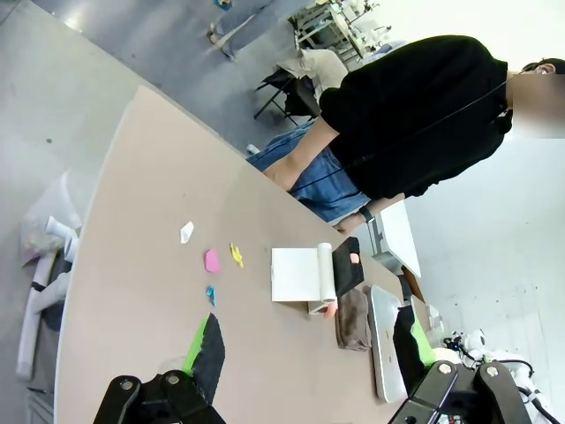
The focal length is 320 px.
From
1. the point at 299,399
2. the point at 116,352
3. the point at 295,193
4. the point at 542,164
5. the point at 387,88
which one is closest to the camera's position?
the point at 116,352

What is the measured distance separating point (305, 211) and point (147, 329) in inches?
19.63

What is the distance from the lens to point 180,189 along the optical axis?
1.509 feet

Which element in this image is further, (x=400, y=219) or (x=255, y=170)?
(x=400, y=219)

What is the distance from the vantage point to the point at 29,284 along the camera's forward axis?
32.71 inches

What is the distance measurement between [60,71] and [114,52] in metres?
0.48

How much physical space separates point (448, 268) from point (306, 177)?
330.4 centimetres

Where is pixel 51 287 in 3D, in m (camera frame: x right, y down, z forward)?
(-0.599, 0.182, 0.665)

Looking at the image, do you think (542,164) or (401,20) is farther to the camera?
(401,20)

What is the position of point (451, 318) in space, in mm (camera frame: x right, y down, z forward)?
(1946, 1171, 3233)

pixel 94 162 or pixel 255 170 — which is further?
pixel 94 162

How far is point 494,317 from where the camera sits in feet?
9.54

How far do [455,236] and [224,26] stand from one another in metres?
3.27

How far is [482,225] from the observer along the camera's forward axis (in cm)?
314.6

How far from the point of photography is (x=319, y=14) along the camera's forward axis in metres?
4.05

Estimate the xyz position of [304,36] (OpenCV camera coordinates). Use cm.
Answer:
(31.2, -267.3, 424.5)

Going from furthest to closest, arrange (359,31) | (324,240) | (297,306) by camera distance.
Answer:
1. (359,31)
2. (324,240)
3. (297,306)

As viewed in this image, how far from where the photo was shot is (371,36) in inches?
148.06

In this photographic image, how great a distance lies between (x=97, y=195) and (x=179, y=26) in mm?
2434

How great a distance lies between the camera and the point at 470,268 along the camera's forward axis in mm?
3315

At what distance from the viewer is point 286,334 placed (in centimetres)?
54.7

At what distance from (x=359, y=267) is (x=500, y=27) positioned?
3777mm

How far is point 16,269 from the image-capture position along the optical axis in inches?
31.66
